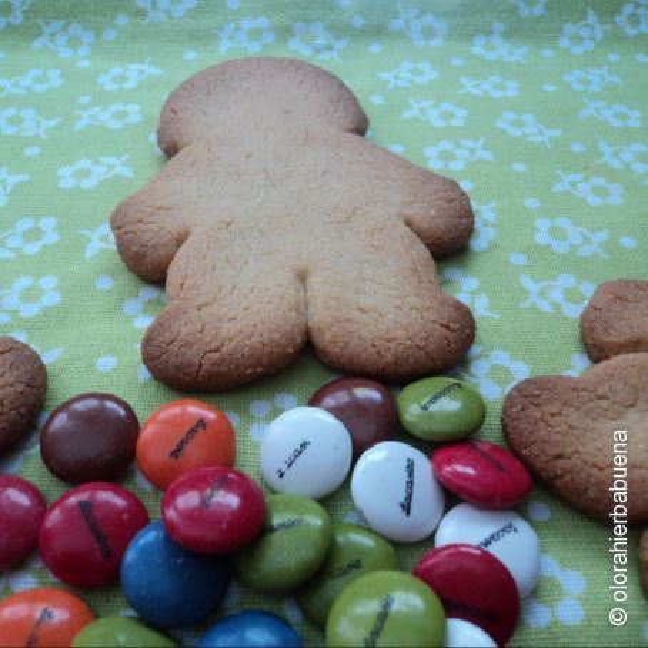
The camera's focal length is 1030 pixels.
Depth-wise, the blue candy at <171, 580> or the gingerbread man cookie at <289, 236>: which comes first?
blue candy

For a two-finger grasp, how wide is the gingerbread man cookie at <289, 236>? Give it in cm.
6.1

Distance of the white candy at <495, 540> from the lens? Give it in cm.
13.7

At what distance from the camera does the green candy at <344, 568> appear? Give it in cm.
13.3

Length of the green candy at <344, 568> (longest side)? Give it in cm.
1.4

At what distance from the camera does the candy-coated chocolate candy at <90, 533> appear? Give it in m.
0.133

